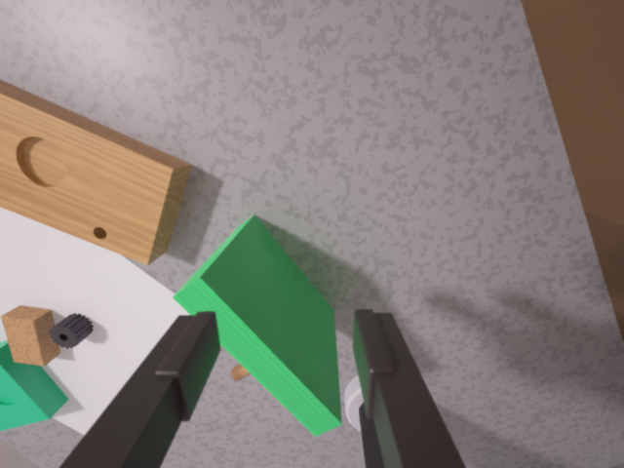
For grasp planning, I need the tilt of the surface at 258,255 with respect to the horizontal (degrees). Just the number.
90
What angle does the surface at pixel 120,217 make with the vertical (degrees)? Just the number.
90
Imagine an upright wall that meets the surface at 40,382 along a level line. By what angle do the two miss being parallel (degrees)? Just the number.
0
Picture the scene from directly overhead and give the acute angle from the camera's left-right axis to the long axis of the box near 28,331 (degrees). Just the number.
82
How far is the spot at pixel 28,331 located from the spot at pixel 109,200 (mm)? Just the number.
202
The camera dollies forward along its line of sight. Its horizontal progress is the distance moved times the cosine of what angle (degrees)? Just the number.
70
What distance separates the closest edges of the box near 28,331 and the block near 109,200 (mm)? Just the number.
127
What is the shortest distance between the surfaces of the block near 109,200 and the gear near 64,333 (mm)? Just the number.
119
